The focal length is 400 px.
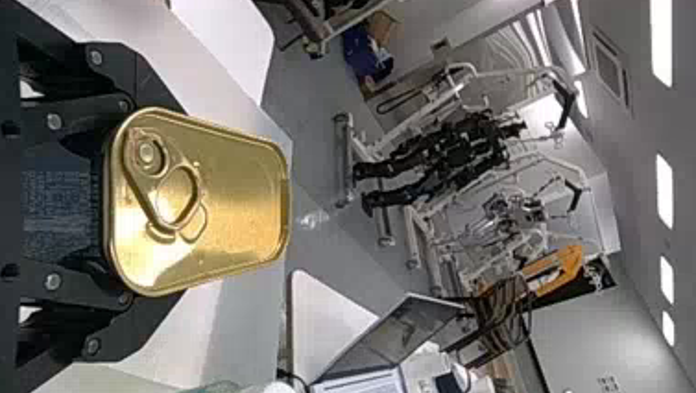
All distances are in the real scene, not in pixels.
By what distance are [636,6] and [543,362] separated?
6734 millimetres

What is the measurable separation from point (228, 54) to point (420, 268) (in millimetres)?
3646

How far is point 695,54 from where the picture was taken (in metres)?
2.92

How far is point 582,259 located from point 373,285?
3572 millimetres

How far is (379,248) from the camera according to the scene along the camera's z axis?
11.043 feet

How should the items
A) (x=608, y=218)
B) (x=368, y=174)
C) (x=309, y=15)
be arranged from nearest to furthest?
1. (x=309, y=15)
2. (x=368, y=174)
3. (x=608, y=218)

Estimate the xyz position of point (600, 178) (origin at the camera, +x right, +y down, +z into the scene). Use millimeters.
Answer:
(3804, -278, 5897)

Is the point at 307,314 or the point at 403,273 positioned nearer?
the point at 307,314

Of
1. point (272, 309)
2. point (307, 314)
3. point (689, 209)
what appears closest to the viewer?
point (272, 309)

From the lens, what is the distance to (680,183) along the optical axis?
157.26 inches

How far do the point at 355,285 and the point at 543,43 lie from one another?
4.08 m

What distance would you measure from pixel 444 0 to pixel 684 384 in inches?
282.29

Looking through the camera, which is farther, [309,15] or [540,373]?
[540,373]

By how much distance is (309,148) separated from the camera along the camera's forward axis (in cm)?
295.0

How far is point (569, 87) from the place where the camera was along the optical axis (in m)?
3.05

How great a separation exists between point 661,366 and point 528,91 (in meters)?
5.76

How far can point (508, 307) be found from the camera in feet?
11.88

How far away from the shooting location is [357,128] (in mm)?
4085

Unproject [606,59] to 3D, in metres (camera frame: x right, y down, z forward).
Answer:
(2.739, -1.450, 4.154)

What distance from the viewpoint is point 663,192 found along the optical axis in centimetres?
436.5

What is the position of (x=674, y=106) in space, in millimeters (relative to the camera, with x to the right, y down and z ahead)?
(2921, -810, 3483)

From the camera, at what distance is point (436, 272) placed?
429.4cm
